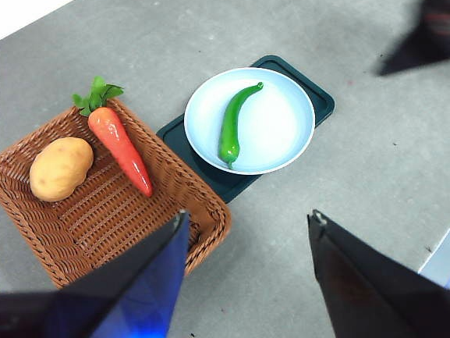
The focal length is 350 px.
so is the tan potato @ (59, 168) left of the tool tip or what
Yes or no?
yes

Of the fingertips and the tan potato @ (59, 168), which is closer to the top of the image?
the tan potato @ (59, 168)

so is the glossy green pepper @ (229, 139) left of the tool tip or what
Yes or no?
yes

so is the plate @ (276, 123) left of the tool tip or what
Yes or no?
no

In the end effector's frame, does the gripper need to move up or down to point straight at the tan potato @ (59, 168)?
down

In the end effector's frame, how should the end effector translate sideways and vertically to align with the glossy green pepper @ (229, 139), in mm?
left: 29 and down: 91

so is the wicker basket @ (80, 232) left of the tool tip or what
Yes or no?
yes

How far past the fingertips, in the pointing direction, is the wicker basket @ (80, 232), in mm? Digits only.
286

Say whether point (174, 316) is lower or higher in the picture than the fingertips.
lower

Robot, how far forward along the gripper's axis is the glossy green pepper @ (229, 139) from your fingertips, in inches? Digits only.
14.6

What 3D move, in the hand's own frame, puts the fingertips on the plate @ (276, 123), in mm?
right: 42, down: 83 and forward: 423

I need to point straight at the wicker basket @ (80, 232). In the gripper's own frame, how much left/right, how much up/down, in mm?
left: 222 and down: 192

